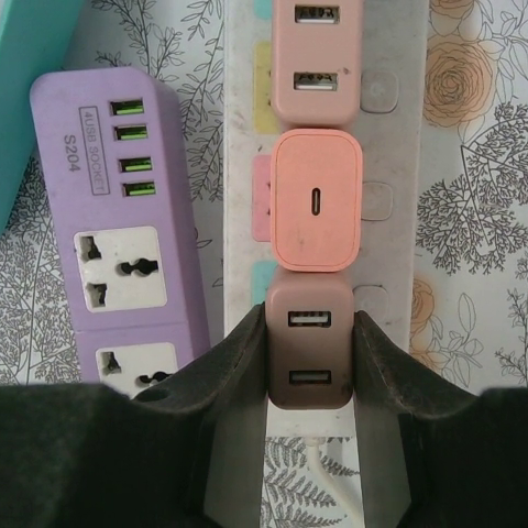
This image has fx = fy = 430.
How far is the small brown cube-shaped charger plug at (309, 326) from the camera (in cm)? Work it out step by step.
Physical size ≈ 4.0 cm
Opposite edges: (309, 273), (309, 408)
Apparent size = 408 - 273 = 135 px
Depth = focal length · physical size / apparent size = 430 · 4.0 / 135 = 12.7 cm
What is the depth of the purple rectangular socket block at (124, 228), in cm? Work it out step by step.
Physical size ≈ 5.4 cm
Opposite edges: (57, 240), (192, 217)
Apparent size = √((192 - 57)² + (240 - 217)²) = 137 px
Depth = focal length · physical size / apparent size = 430 · 5.4 / 137 = 16.9 cm
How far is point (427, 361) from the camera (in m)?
0.22
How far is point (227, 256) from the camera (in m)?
0.18
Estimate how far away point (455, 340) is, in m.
0.22
